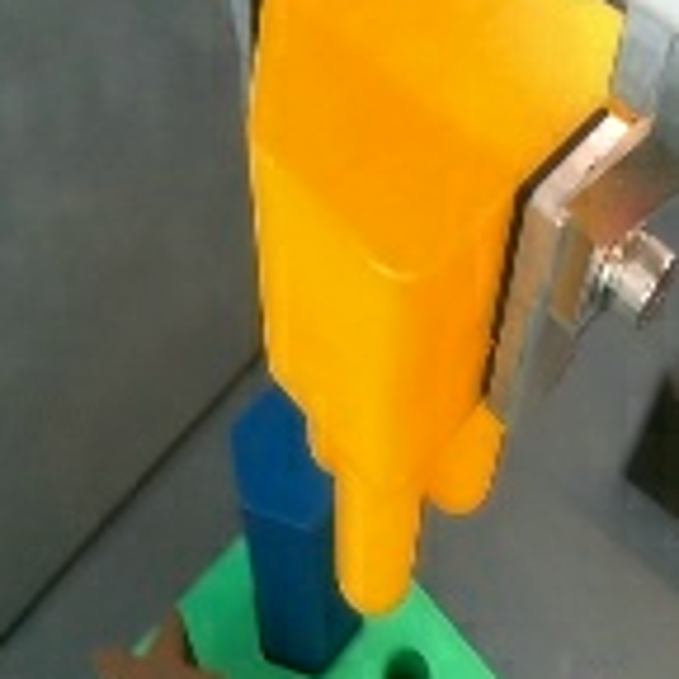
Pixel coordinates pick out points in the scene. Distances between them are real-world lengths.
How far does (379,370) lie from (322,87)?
3.8 centimetres

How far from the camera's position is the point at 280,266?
134mm

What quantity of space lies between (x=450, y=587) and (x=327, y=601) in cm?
13.1

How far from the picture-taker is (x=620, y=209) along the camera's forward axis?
10.9 centimetres

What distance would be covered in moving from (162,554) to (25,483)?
78 millimetres

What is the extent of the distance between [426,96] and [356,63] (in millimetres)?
14

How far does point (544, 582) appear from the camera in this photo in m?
0.402

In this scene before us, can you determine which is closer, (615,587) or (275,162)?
(275,162)

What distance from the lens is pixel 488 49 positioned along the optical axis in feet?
0.438

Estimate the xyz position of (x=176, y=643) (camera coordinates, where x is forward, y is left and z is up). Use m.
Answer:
(0.283, 0.063, -0.089)

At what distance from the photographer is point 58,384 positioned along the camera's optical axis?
0.406 meters

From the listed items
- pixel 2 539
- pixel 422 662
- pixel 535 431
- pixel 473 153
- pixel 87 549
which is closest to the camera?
pixel 473 153

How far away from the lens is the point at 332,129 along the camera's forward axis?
12.2cm

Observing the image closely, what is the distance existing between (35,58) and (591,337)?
358mm

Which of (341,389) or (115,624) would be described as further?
(115,624)

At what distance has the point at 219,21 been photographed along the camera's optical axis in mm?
465

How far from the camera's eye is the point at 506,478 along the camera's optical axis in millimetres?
434

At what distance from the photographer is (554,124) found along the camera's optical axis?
0.122 m

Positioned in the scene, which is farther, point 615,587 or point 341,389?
point 615,587

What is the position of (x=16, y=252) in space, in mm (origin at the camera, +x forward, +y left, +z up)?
(395, 171, 34)

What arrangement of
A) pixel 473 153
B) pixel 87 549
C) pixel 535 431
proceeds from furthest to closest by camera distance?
1. pixel 535 431
2. pixel 87 549
3. pixel 473 153

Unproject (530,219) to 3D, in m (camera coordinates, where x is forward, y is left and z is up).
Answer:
(0.114, -0.029, 0.014)

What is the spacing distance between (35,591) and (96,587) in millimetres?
32
